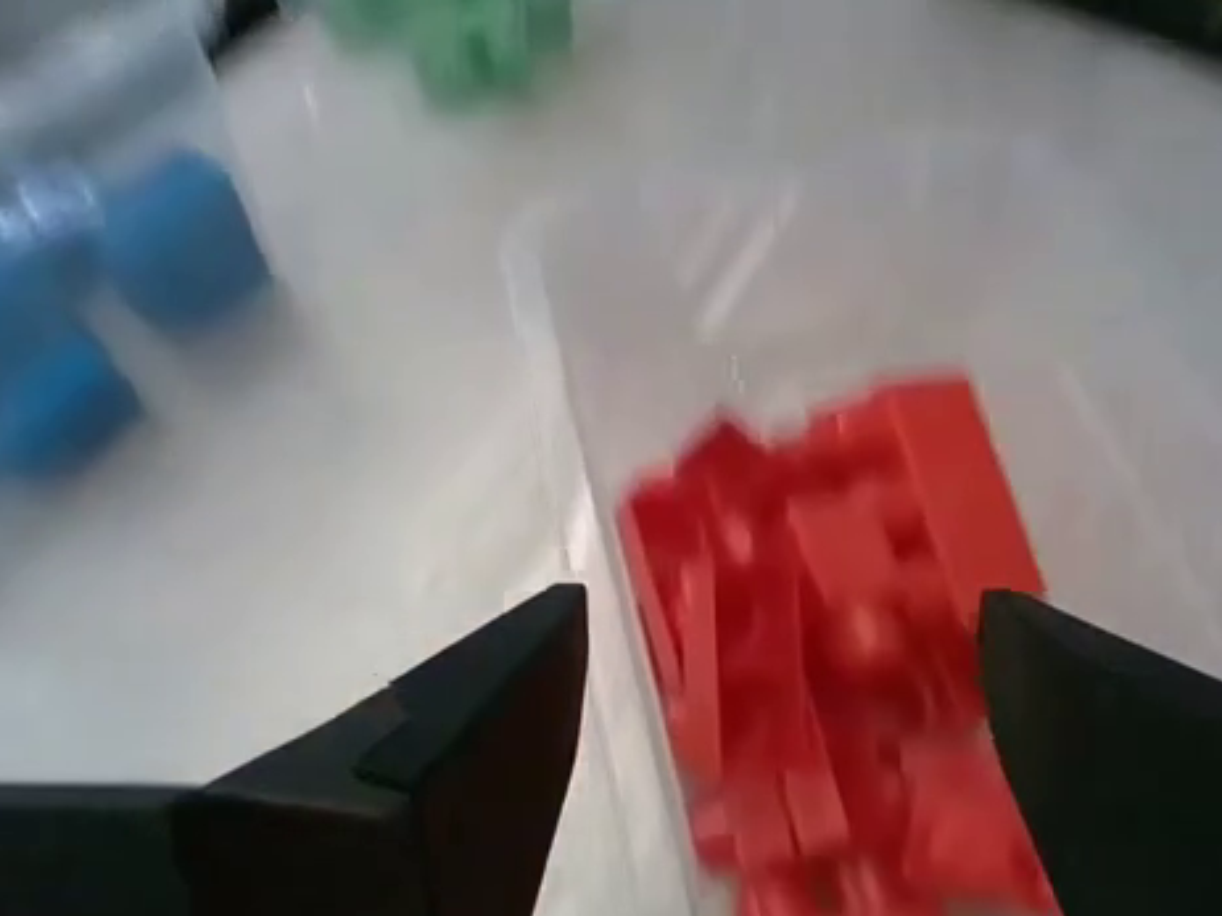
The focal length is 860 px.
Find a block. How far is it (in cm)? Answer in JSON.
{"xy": [183, 252], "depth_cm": 37.3}
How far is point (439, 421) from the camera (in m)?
0.393
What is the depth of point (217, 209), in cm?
37.5
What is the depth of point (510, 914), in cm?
8.0
